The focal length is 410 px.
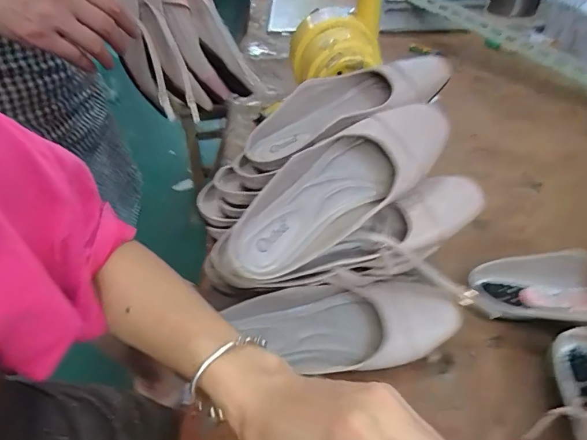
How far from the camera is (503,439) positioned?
1.143 ft

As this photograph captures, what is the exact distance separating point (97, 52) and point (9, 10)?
0.247 feet

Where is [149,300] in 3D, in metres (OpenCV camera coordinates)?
(-0.105, 0.059, 0.299)

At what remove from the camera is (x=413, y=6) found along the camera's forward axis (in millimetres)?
1040

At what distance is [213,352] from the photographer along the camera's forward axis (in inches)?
10.34

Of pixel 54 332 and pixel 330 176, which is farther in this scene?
pixel 330 176

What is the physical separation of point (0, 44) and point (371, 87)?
0.454 m

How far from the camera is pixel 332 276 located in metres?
0.392

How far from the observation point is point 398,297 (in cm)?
40.1

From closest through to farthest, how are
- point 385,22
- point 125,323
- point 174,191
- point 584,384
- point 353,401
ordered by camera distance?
point 353,401
point 125,323
point 584,384
point 385,22
point 174,191

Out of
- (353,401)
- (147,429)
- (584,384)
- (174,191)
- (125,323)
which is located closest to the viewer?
(353,401)

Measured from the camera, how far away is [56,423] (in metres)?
0.371

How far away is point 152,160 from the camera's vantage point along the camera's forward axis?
198.5cm

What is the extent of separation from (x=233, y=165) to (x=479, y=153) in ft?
1.375

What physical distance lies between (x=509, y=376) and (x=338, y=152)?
0.272 meters

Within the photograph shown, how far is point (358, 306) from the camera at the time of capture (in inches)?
16.27

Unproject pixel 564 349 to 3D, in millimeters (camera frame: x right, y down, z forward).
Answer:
(245, 117, 372)

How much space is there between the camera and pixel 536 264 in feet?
1.464

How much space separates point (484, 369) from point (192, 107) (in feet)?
1.421

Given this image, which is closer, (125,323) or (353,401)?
(353,401)

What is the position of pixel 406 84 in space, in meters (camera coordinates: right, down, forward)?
(0.127, -0.152, 0.462)

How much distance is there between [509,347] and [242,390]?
1.001 ft

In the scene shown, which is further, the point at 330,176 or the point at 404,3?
the point at 404,3
